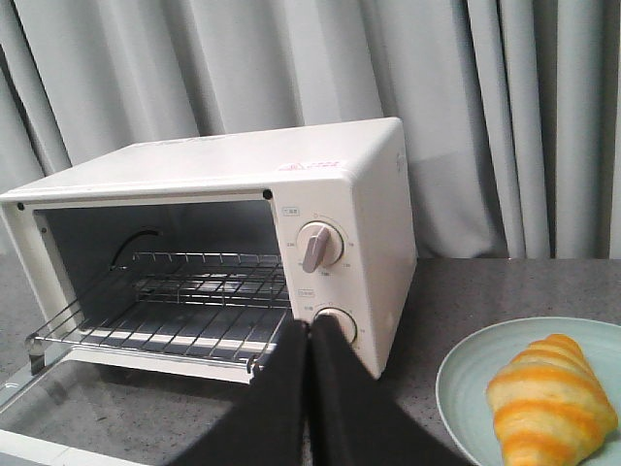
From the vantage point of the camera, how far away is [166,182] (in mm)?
401

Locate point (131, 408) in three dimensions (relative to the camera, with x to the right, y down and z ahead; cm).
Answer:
(-17.6, 17.8, 46.0)

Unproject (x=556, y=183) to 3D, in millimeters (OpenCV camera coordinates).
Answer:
(296, -49, 585)

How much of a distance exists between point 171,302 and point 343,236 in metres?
0.321

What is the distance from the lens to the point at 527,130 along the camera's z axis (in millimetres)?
557

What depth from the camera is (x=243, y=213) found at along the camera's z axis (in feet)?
2.112

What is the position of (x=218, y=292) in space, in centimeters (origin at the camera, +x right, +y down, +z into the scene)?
(-11.8, 8.7, 59.0)

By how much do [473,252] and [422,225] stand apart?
0.255ft

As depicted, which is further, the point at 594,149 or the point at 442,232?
the point at 442,232

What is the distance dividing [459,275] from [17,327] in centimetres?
60.1

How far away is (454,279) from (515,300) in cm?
8.0

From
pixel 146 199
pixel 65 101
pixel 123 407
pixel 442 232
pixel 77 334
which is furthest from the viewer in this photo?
pixel 65 101

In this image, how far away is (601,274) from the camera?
0.537 meters

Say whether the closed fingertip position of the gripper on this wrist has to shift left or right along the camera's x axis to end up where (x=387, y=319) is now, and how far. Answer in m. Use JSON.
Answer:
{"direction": "right", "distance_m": 0.064}

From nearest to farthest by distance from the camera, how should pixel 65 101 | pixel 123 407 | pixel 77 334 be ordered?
pixel 123 407, pixel 77 334, pixel 65 101

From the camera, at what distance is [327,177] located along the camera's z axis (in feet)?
1.110

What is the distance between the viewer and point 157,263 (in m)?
0.634

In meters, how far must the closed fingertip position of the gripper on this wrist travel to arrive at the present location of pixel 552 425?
0.267

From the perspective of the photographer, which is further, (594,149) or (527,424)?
(594,149)

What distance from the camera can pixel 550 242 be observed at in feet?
2.023

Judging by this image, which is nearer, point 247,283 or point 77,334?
point 77,334

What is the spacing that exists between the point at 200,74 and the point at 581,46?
1.653ft

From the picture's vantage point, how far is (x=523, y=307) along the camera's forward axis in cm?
50.5

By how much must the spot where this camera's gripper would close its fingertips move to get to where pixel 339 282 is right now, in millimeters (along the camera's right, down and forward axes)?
(19, 14, 250)

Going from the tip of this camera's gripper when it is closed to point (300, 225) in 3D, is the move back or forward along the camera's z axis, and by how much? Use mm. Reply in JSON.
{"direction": "forward", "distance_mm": 242}

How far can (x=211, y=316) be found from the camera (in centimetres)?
53.6

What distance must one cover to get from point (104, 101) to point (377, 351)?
0.611 meters
